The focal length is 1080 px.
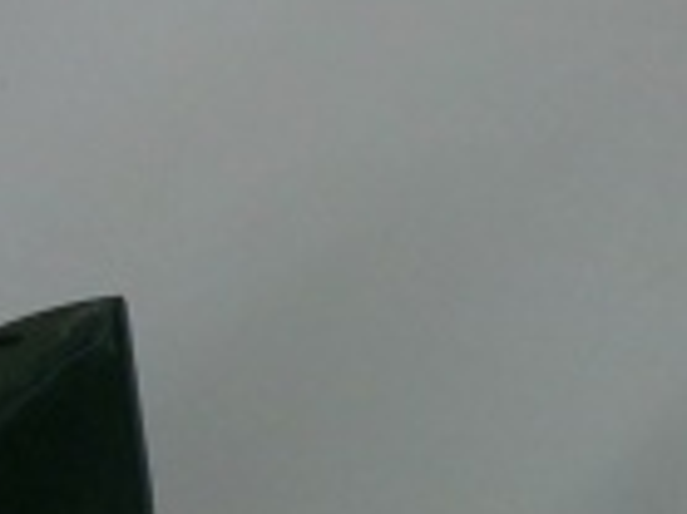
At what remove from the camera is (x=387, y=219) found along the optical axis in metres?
0.233

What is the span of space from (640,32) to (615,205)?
0.056 metres

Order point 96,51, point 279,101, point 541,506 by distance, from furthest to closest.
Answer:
1. point 96,51
2. point 279,101
3. point 541,506

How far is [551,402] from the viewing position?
199 mm

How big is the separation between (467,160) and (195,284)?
0.064 meters

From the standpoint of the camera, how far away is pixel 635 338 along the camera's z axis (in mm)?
204

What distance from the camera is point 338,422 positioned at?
0.205 meters

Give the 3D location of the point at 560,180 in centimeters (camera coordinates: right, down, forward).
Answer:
(4.8, -1.7, 23.1)

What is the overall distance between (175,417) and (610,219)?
0.315ft

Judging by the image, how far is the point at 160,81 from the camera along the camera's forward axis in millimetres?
271

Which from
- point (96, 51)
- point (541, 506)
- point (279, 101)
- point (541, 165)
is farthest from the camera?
point (96, 51)

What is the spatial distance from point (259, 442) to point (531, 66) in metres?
0.111

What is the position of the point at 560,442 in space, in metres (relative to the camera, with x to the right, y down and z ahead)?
(0.040, 0.034, 0.194)

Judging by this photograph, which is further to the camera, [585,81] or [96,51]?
[96,51]

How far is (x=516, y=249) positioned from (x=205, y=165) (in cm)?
7.4

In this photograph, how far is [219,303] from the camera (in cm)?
22.7

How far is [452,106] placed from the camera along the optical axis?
0.250 metres

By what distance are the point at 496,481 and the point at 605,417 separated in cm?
2.4

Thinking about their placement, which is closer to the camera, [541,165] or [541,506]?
[541,506]

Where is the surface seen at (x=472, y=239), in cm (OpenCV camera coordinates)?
(2.8, -0.4, 22.6)

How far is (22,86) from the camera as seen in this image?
27.7 centimetres

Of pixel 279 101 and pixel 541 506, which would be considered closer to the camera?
pixel 541 506

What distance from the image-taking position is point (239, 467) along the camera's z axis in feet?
0.668
